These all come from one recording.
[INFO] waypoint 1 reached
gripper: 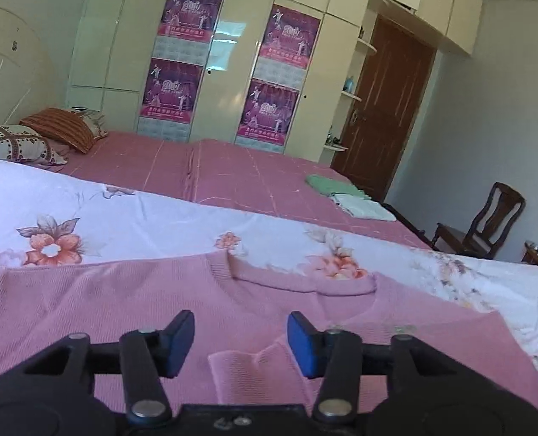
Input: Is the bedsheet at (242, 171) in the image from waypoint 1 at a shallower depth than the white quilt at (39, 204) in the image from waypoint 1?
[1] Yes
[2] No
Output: [2] No
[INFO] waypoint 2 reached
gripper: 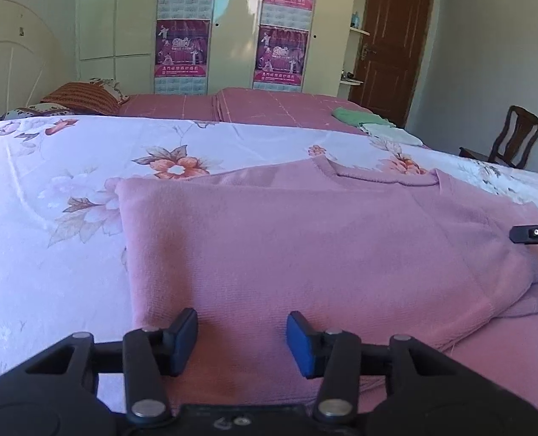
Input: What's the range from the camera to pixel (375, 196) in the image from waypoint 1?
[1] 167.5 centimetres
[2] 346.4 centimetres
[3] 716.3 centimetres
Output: [2] 346.4 centimetres
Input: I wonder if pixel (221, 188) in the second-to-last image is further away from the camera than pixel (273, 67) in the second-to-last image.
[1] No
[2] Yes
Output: [1] No
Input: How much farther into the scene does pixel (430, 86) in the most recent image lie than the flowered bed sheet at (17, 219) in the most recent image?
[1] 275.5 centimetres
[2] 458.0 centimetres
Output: [1] 275.5 centimetres
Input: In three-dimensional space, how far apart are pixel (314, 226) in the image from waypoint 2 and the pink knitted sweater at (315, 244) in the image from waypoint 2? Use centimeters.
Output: 2.2 centimetres.
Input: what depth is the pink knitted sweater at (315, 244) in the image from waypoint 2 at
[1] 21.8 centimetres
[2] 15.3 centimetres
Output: [1] 21.8 centimetres
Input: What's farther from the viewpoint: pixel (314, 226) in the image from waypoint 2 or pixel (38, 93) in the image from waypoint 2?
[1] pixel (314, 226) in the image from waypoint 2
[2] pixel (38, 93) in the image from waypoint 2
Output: [2] pixel (38, 93) in the image from waypoint 2
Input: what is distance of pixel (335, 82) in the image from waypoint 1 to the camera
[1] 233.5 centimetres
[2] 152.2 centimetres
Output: [1] 233.5 centimetres
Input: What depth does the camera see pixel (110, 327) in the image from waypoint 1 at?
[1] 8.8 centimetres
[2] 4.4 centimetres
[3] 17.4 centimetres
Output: [3] 17.4 centimetres
